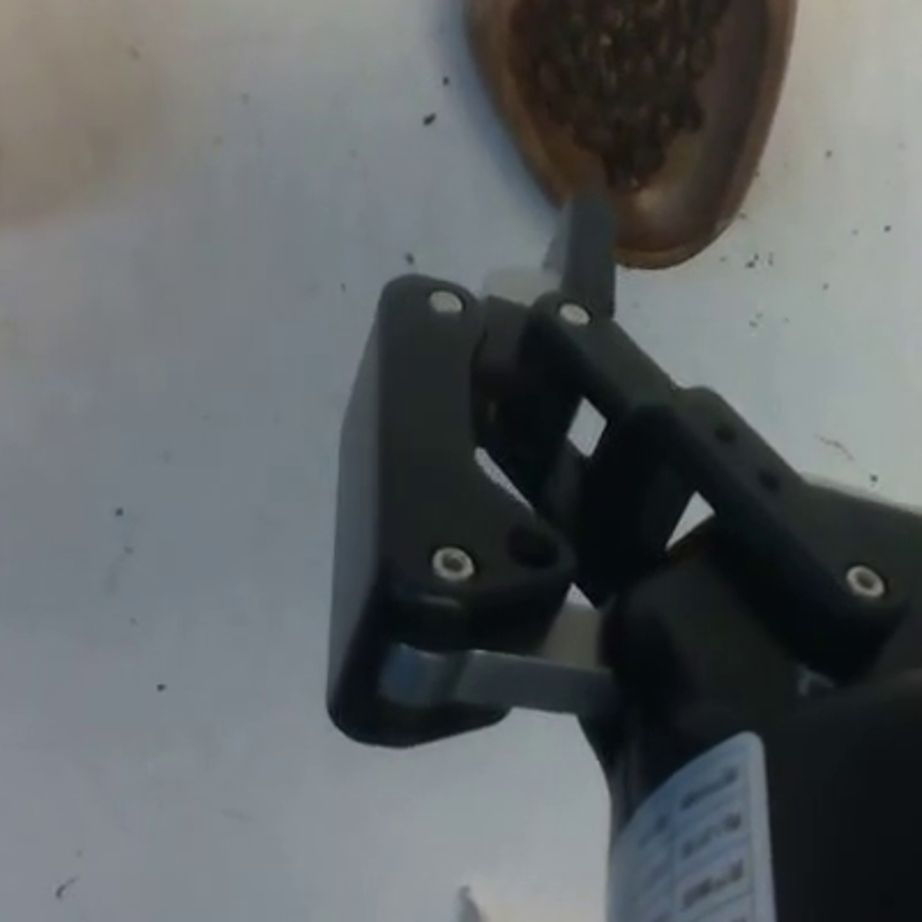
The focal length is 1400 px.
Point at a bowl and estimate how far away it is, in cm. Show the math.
Pixel: (685, 206)
Edges: (489, 91), (780, 91)
Size in the image = 780 - 489 = 291 px
Physical size: about 6.8 cm
Depth = focal length * physical size / size in the image = 1400 * 6.8 / 291 = 32.7 cm
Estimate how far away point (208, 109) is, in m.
0.342
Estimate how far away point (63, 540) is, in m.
0.428
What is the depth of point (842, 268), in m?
0.397
